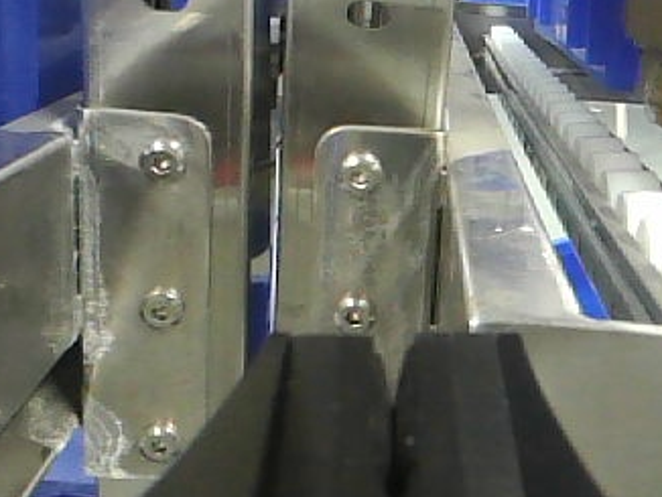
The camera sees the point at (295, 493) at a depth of 9 centimetres.
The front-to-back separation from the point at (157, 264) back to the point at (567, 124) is 29 centimetres.
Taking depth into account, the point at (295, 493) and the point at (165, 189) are 22 centimetres apart.
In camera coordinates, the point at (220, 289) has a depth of 31 centimetres.
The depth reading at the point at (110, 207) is 30 centimetres.
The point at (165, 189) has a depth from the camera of 30 centimetres.
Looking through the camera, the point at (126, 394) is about 33 centimetres away.
